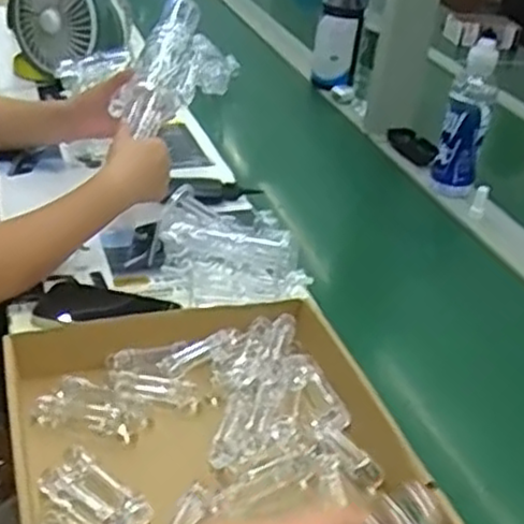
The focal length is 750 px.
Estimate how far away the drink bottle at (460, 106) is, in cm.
112.2
